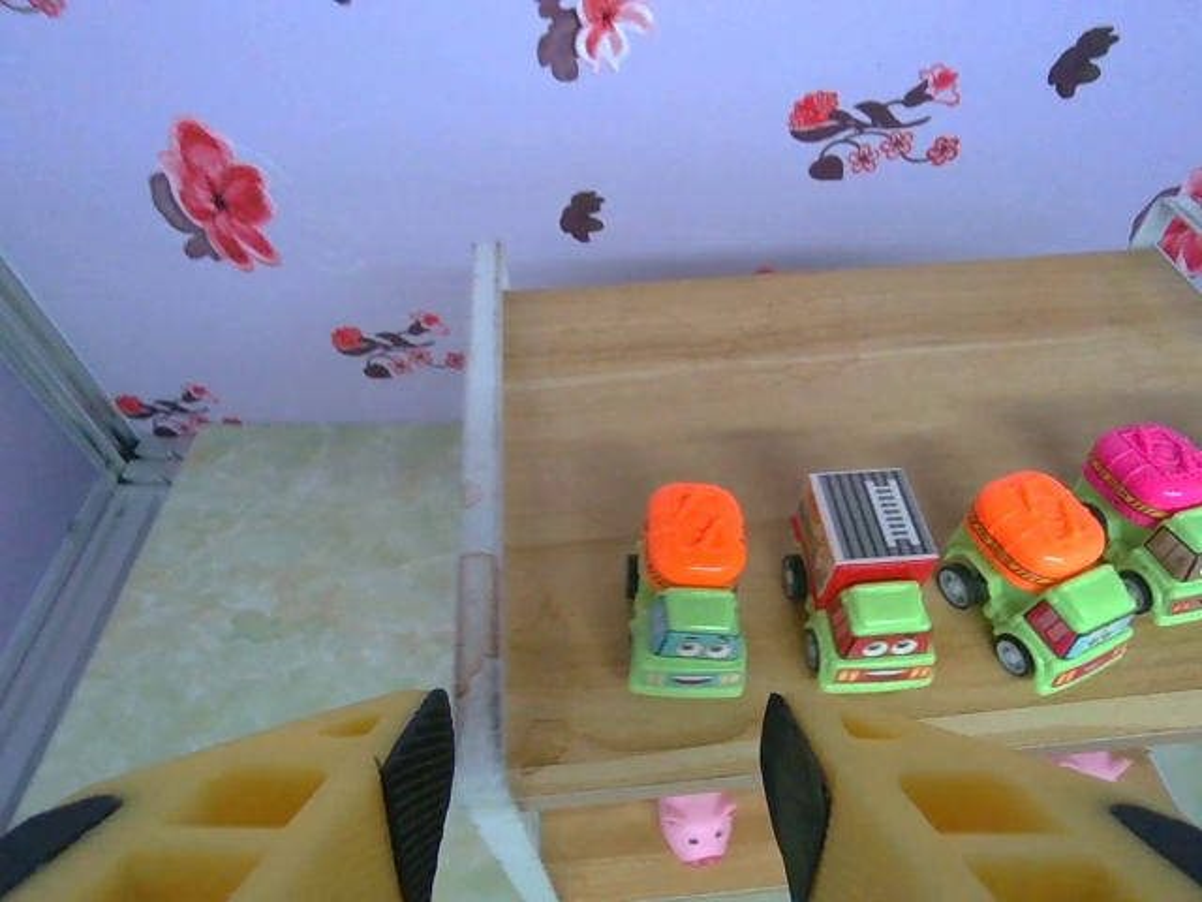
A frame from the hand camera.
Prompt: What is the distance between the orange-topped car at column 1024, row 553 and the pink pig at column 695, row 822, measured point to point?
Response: 19.4 cm

